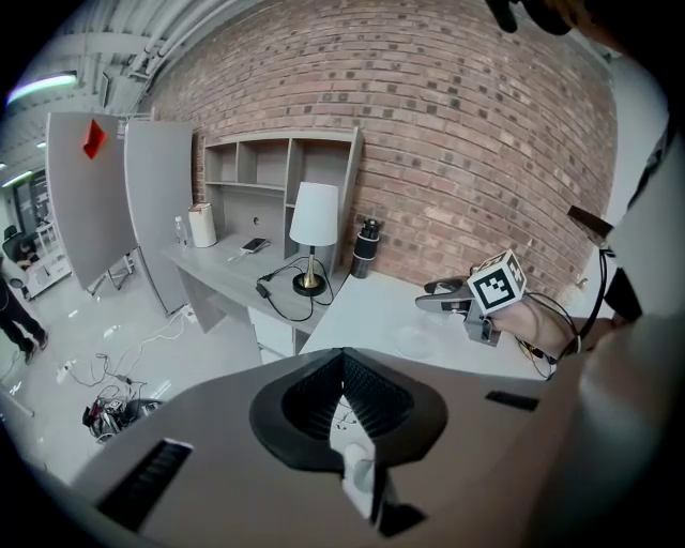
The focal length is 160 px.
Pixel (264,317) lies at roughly 56.3 cm from the camera.
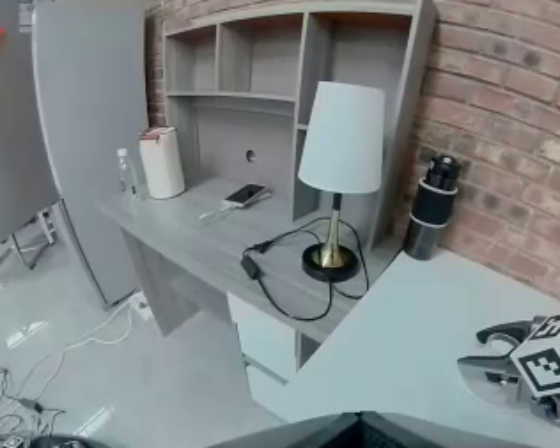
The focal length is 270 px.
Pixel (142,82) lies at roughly 130.2 cm from the camera.
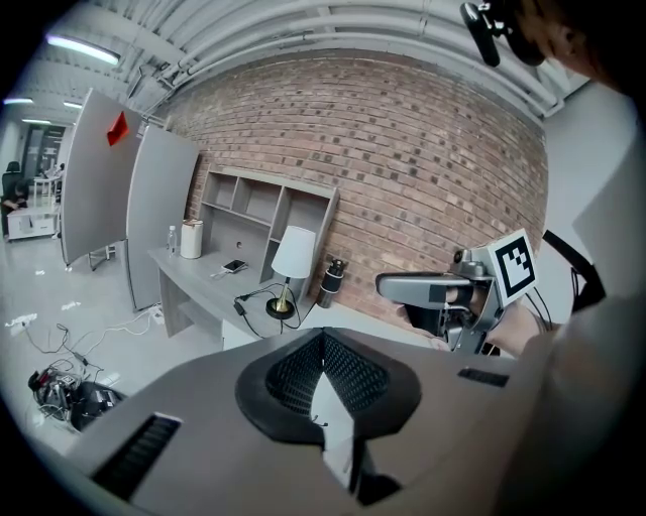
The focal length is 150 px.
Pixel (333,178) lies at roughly 78.1 cm from the camera.
